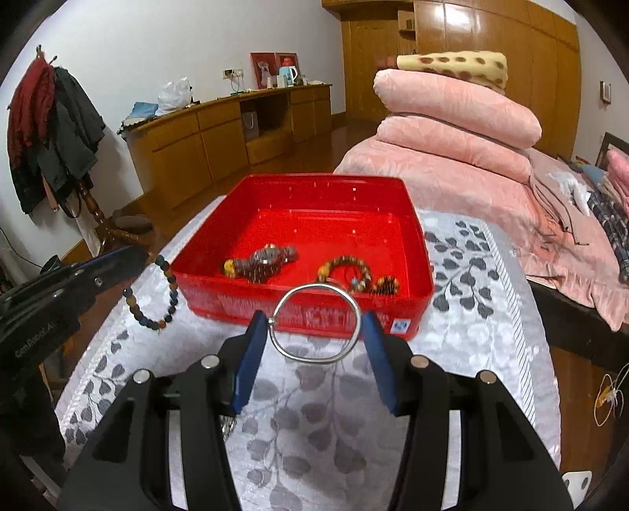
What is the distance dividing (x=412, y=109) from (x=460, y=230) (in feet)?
2.043

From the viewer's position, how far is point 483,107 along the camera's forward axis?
0.532m

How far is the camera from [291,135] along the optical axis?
2.052 m

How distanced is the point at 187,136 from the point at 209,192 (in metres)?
0.440

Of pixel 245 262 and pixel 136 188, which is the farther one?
pixel 136 188

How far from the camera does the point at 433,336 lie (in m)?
0.211

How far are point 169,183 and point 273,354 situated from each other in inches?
59.58

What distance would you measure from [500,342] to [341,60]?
13.662 feet

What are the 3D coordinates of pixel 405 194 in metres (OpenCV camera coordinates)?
(0.119, -0.084, 0.297)

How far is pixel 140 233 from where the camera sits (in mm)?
1301

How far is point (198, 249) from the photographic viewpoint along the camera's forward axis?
25.7 cm

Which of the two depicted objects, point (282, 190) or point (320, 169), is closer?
point (282, 190)

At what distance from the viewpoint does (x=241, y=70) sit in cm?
172.3

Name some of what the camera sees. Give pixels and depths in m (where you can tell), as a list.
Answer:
- spotted yellow blanket (456, 67)
- long wooden sideboard (220, 134): 1.455 m
- rack (92, 204)
- electric kettle (289, 75): 1.779 m

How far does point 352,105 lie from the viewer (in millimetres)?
3323

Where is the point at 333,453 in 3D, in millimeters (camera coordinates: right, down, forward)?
(13, 150, 140)

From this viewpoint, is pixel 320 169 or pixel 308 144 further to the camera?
pixel 308 144

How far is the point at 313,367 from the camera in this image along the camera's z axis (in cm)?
20.1
